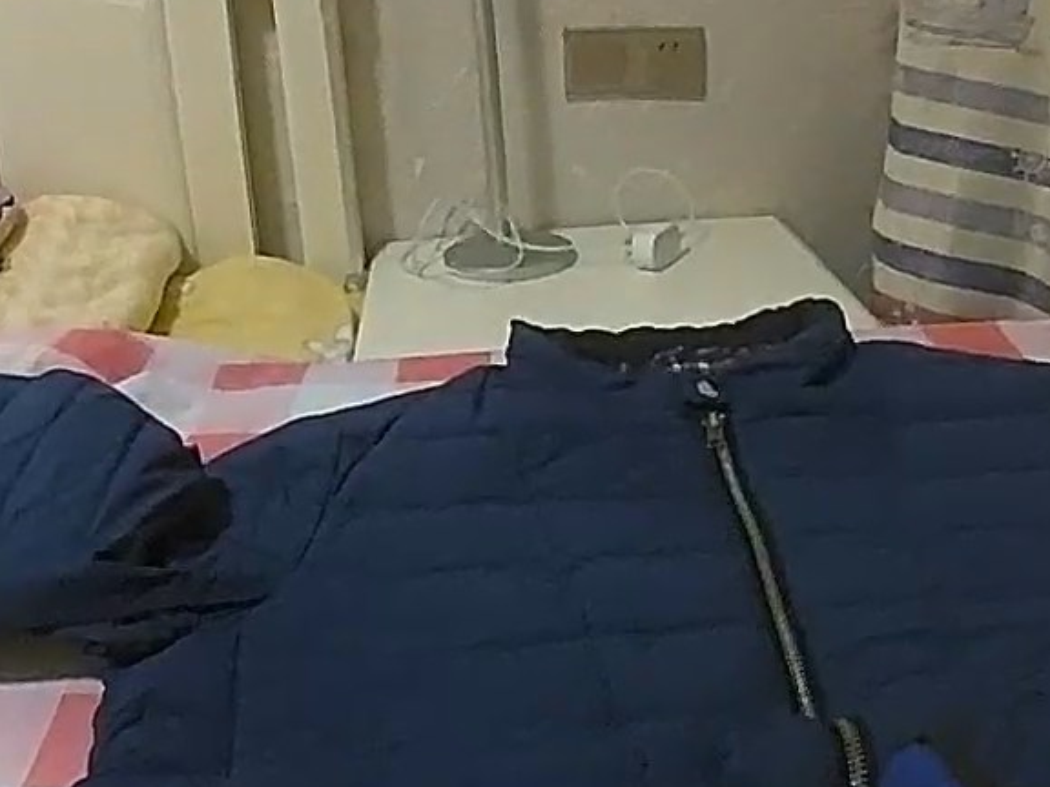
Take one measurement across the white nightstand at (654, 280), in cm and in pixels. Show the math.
Actual size ≈ 51.8 cm
Edges: (365, 301), (827, 269)
Size in the image = √((827 - 365)² + (301 - 269)²) = 463 px
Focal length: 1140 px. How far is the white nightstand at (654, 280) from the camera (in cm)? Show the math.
Depth = focal length × actual size / size in the image = 1140 × 51.8 / 463 = 127.5 cm
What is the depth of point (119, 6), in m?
1.218
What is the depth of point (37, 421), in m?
0.531
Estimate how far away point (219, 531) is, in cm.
52.0
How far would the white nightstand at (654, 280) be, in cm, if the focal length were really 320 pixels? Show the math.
Depth = focal length × actual size / size in the image = 320 × 51.8 / 463 = 35.8 cm
